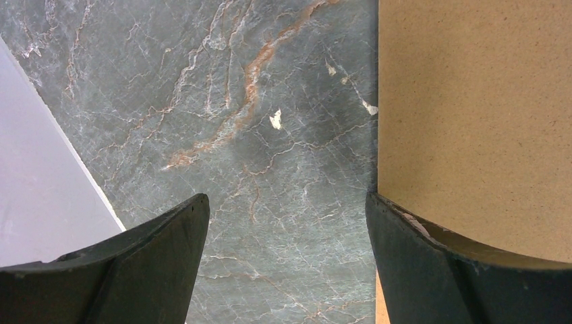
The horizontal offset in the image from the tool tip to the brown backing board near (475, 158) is 7.7 centimetres right.
